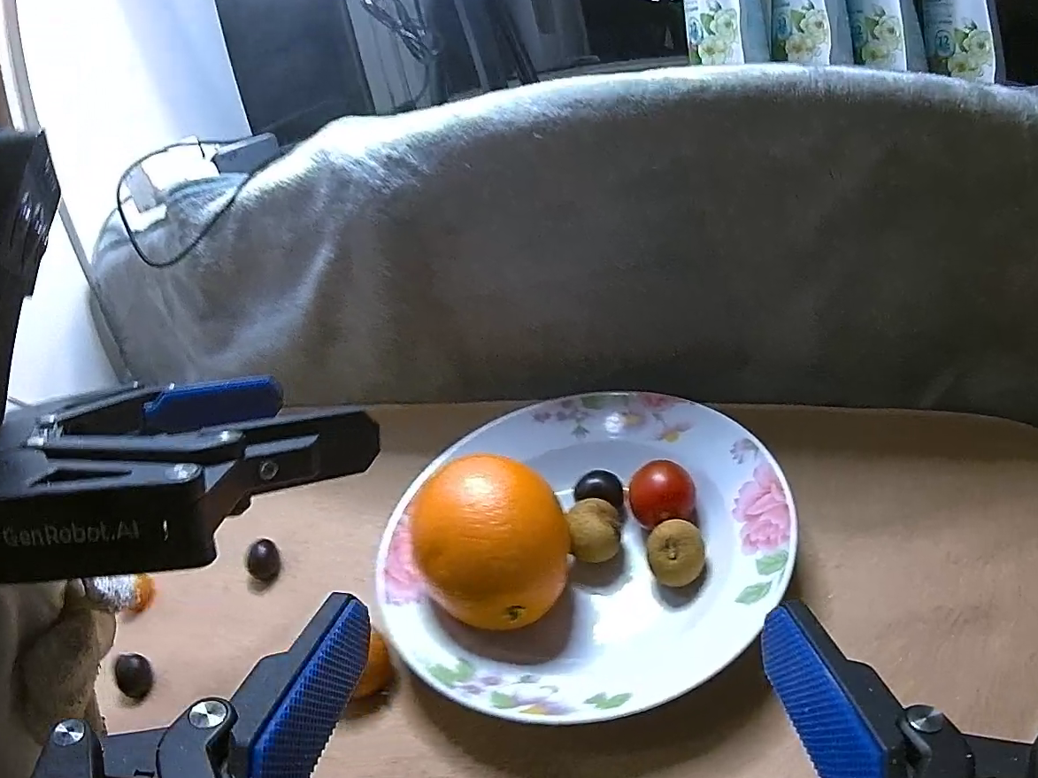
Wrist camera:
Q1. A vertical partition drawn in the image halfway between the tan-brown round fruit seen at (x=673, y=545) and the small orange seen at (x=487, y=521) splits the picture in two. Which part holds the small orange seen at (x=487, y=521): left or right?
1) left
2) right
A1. 1)

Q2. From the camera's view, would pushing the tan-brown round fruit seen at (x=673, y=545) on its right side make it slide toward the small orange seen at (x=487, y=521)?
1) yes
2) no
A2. 1)

